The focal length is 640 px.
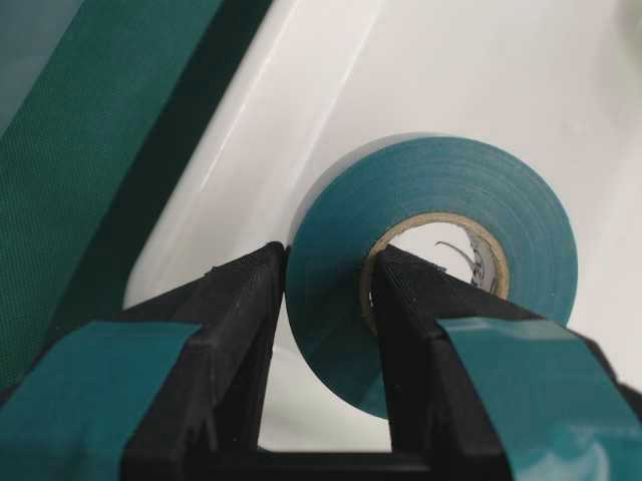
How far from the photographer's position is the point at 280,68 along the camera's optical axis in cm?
21.8

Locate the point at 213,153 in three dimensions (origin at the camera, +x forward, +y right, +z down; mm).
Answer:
(205, -31, -27)

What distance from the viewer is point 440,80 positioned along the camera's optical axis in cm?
24.4

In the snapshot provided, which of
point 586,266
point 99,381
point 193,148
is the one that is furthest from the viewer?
point 193,148

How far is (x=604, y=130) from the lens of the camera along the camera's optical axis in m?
0.24

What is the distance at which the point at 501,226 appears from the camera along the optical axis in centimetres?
13.6

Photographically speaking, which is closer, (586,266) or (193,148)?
(586,266)

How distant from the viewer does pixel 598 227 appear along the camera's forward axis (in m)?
0.23

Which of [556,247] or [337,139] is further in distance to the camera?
[337,139]

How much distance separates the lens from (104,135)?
9.96 inches

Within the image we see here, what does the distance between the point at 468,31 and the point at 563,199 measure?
0.243ft

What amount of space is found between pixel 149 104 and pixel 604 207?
177 millimetres

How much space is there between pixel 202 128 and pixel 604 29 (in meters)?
0.16

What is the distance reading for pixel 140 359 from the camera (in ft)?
0.26

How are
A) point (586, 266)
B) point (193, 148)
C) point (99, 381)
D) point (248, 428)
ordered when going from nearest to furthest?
1. point (99, 381)
2. point (248, 428)
3. point (586, 266)
4. point (193, 148)

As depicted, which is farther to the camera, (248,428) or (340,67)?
(340,67)

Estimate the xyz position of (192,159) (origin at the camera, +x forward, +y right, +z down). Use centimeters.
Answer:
(20.6, -3.8, -2.5)

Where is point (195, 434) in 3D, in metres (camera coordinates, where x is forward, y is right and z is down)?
(0.075, -0.013, 0.023)

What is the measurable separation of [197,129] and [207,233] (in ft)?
0.19

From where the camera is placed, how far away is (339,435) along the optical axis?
8.45 inches

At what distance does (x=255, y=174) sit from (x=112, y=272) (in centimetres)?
6.9

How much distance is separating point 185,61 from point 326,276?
0.500 ft

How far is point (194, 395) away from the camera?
0.07 metres
